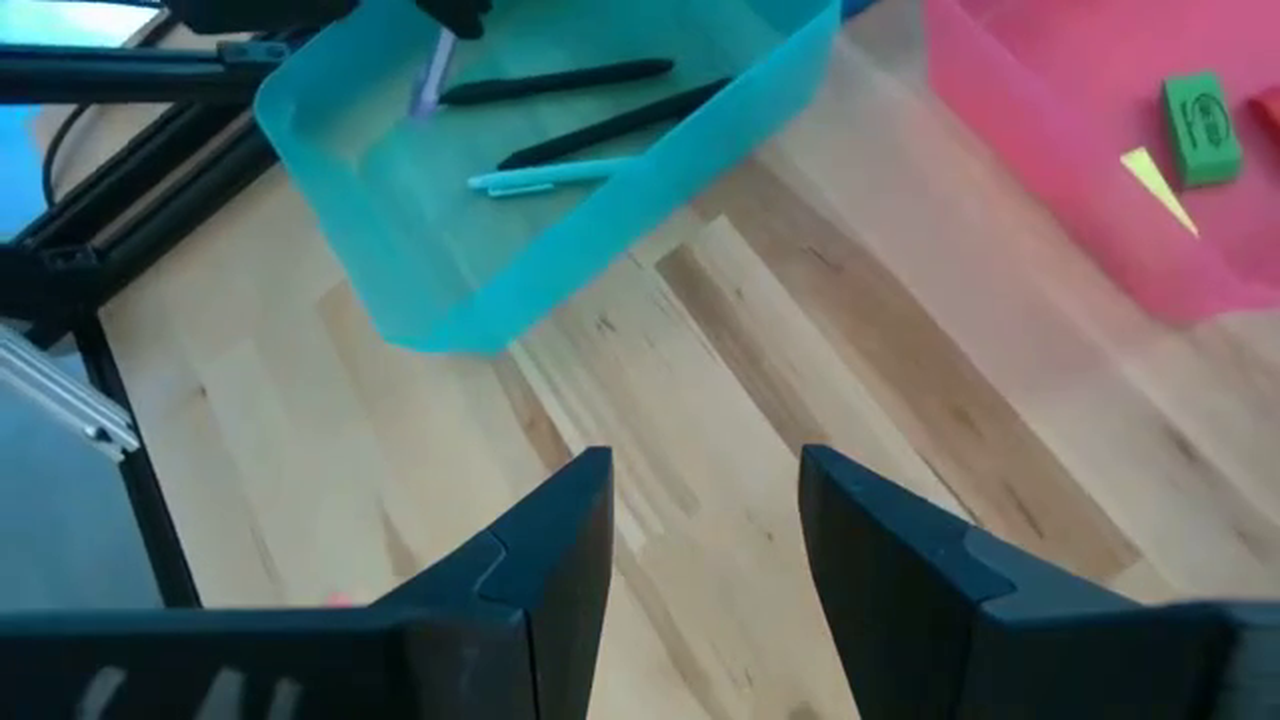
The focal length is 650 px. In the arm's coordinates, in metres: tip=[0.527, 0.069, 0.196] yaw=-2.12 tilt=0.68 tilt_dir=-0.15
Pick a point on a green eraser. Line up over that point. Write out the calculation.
Green eraser: pixel (1197, 123)
Going straight down, the gripper lands at: (808, 509)
Offset right in the image ≈ 0.174 m
Offset up in the image ≈ 0.160 m
Image right, in the arm's axes = (cos(yaw), sin(yaw)) = (cos(-2.12), sin(-2.12)) = (-0.522, -0.853)
Image up, in the arm's axes = (-sin(yaw), cos(yaw)) = (0.853, -0.522)
Move = offset right · image right + offset up · image up = 0.174 · (-0.522, -0.853) + 0.160 · (0.853, -0.522) = (0.046, -0.232) m
Goal = tip + move = (0.527, 0.069) + (0.046, -0.232) = (0.573, -0.163) m
Length of the move = √(0.046² + (-0.232)²) = 0.237 m
Lined up already (within 0.02 m)? 0.237 ≥ 0.02, so no
